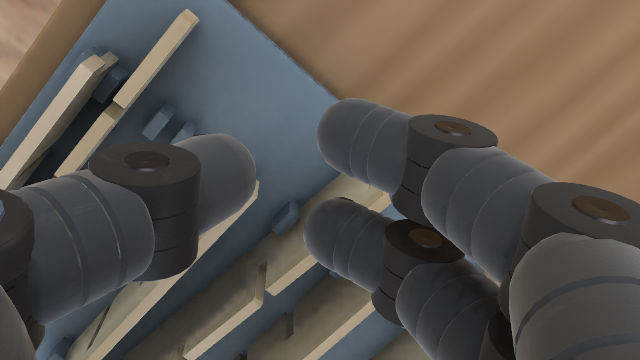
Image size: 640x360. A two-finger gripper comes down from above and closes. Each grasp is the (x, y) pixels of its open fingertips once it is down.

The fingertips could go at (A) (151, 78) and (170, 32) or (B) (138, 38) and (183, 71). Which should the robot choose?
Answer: B

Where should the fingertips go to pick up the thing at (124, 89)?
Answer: [[139, 26], [192, 69]]

